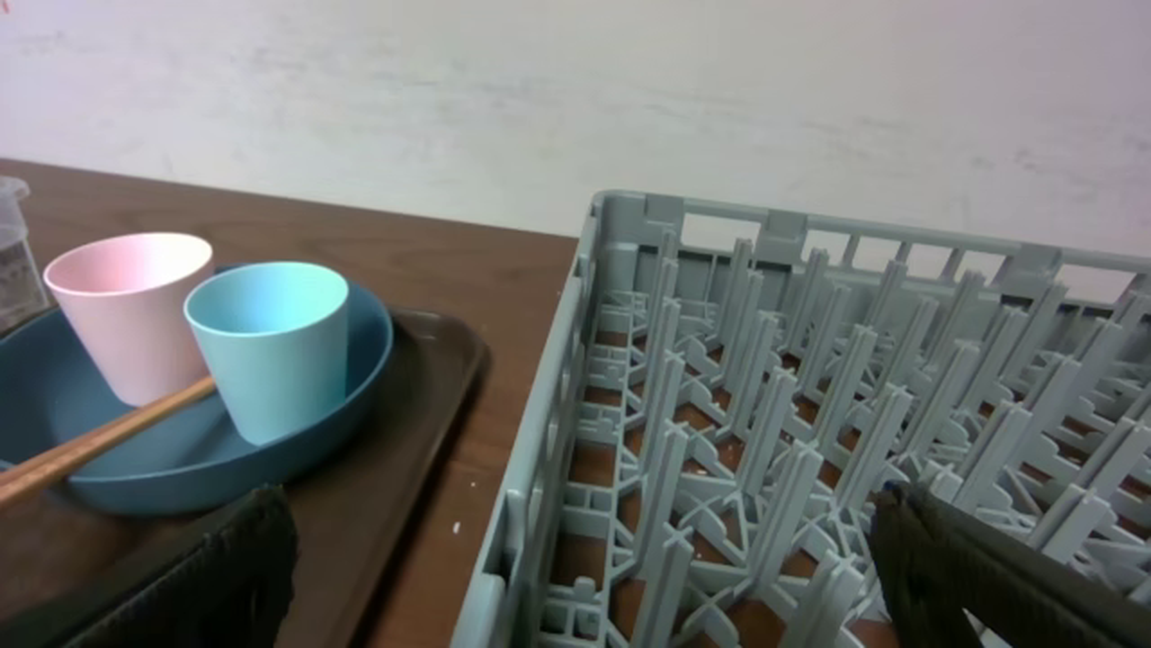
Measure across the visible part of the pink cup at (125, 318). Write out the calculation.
Real size ≈ 6.8 cm
Opposite edges: (81, 341), (204, 280)
Size in the image = sqrt((204 - 81)^2 + (341 - 280)^2) = 137 px
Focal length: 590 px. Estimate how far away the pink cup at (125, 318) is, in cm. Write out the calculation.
Distance = focal length * real size / size in the image = 590 * 6.8 / 137 = 29.3 cm
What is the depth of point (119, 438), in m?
0.257
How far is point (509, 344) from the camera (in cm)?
44.0
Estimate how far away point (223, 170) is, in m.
0.647
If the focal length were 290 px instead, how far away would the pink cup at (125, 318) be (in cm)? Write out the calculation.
Distance = focal length * real size / size in the image = 290 * 6.8 / 137 = 14.4 cm
